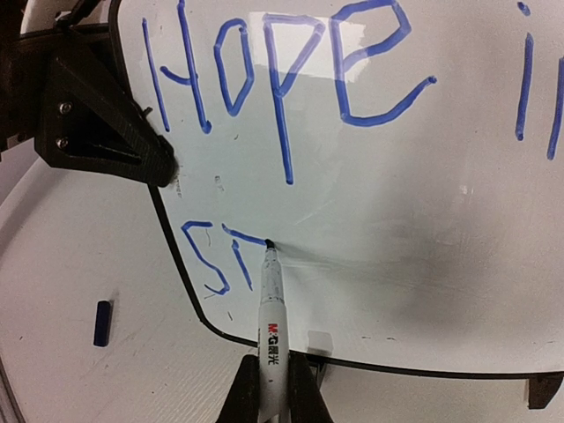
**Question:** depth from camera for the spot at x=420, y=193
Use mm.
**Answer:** 98 millimetres

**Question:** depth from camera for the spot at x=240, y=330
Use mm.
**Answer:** 179 millimetres

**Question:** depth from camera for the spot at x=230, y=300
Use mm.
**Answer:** 166 millimetres

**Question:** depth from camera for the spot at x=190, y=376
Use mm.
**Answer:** 200 millimetres

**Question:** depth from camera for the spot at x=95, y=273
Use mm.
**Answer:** 272 millimetres

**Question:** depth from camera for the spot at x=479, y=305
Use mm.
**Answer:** 110 millimetres

